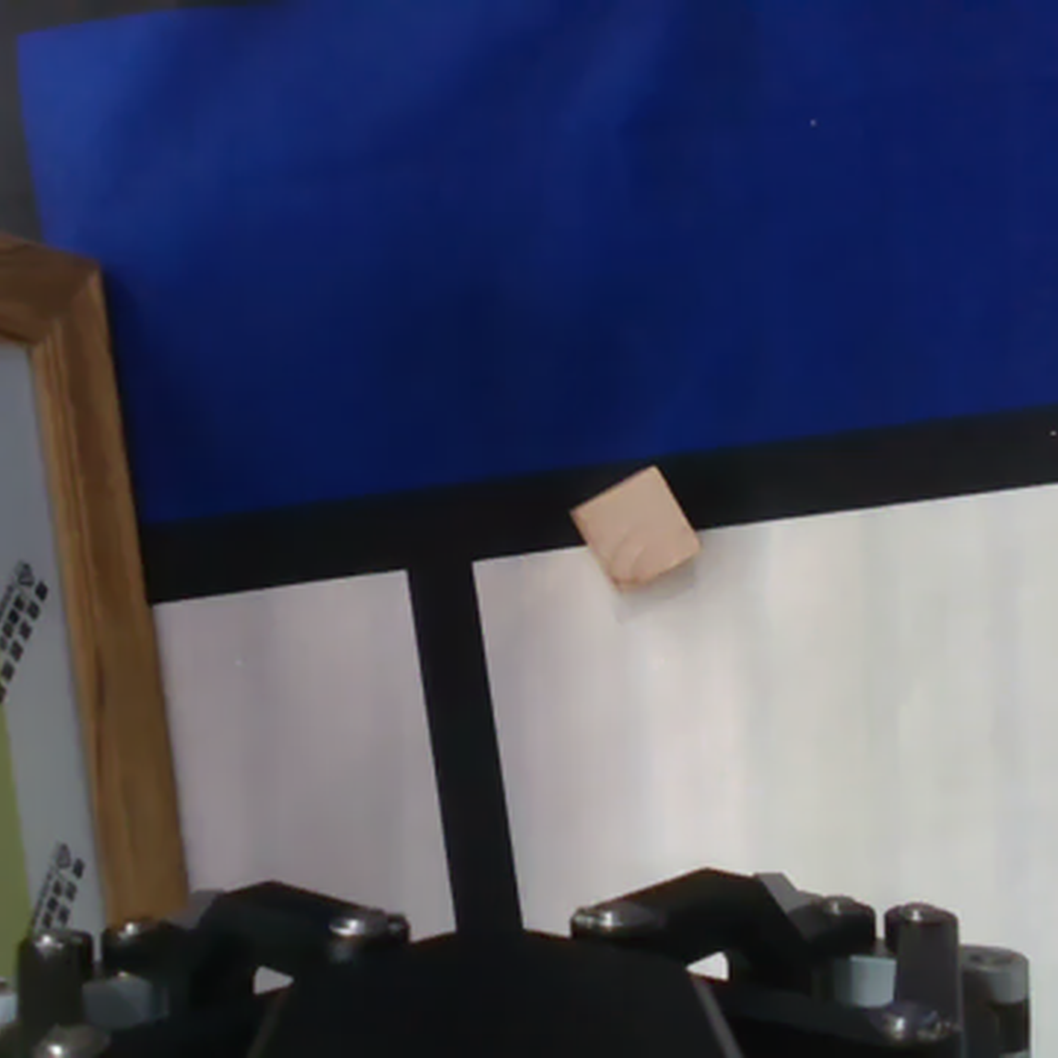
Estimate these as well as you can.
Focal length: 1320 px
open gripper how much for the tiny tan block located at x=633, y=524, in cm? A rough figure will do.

3 cm.

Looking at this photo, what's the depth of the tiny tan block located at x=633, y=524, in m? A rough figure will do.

0.40 m.

